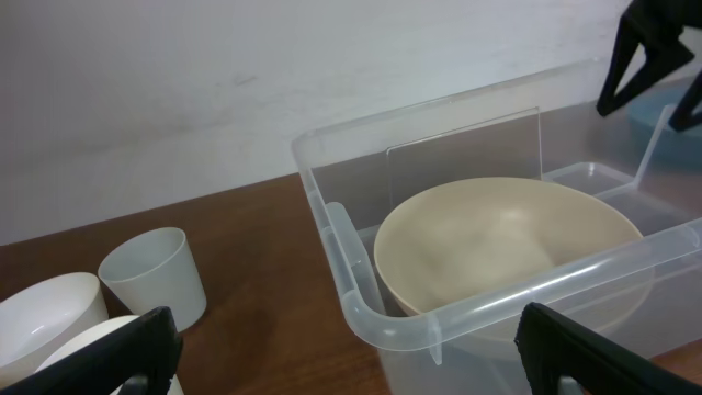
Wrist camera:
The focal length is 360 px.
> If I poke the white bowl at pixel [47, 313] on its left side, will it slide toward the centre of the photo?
yes
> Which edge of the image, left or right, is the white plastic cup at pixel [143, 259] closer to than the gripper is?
left
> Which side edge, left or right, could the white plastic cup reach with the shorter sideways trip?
left
